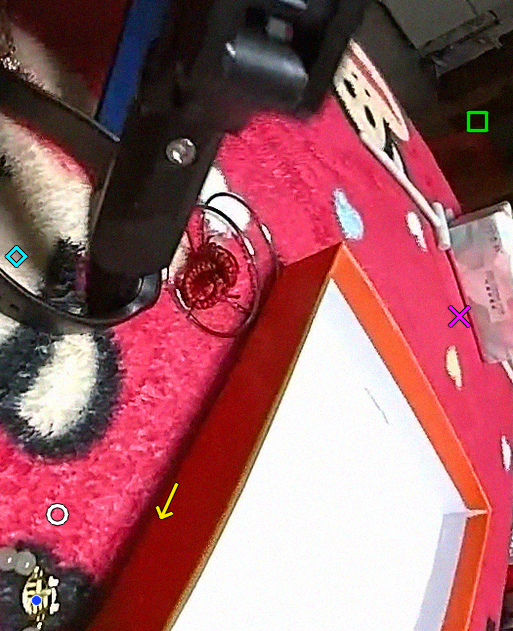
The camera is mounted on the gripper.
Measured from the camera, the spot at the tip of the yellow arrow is 16.3 centimetres away.
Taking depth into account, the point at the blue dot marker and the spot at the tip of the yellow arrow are 4.4 centimetres apart.
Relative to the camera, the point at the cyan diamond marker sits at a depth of 14.9 centimetres.
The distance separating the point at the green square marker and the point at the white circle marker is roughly 287.2 centimetres.
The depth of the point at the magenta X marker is 46.7 centimetres.
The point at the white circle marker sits 14.1 centimetres from the camera.
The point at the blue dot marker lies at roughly 13.0 centimetres from the camera.
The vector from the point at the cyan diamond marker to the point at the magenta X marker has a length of 39.2 centimetres.
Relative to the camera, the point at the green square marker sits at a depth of 261.2 centimetres.
